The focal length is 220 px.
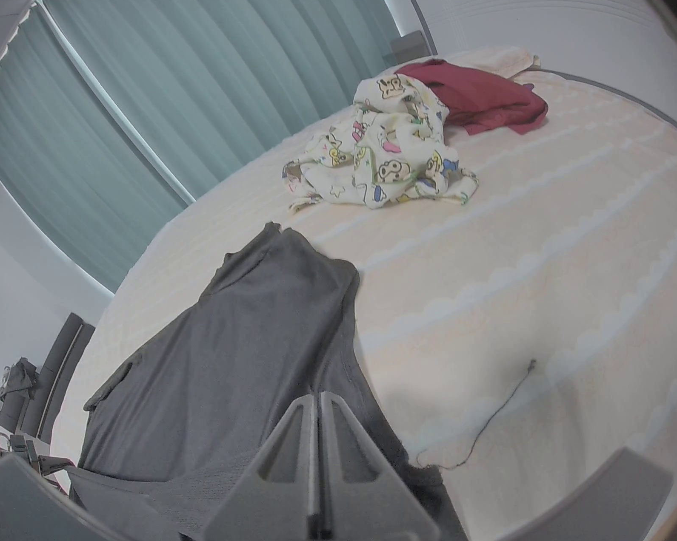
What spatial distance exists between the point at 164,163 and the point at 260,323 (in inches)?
65.32

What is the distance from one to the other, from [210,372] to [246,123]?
149.2 cm

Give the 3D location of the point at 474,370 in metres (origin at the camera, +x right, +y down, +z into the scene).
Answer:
(0.088, 0.062, 0.122)

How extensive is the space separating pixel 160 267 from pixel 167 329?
0.43 metres

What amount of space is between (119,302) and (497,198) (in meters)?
1.14

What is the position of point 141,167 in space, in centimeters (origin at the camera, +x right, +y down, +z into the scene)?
(-136.2, -76.2, 111.3)

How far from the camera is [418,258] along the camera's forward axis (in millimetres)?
199

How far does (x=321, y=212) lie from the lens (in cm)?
32.3

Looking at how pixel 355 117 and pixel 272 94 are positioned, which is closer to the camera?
pixel 355 117

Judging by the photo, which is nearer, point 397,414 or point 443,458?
point 443,458

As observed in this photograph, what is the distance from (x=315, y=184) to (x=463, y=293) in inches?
9.87

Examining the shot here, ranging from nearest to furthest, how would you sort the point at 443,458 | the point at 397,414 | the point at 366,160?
1. the point at 443,458
2. the point at 397,414
3. the point at 366,160

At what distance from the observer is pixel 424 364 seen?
139 mm

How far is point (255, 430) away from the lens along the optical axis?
140 mm

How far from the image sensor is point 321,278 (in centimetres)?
19.9

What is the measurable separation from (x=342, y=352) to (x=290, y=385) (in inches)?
1.83

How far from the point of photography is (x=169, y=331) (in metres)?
0.28

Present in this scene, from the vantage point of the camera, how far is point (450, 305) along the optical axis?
0.519 ft

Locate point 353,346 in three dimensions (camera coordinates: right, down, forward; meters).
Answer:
(0.013, 0.059, 0.168)

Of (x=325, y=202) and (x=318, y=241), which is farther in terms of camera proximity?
(x=325, y=202)

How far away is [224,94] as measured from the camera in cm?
102.3

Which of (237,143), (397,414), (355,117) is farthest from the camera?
(237,143)

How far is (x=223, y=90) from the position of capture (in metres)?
1.01
